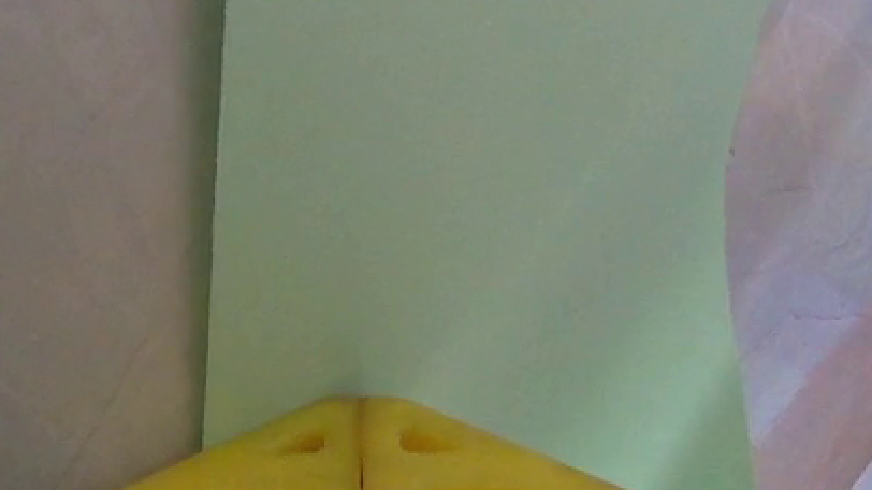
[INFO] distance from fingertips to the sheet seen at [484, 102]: 4.0 cm
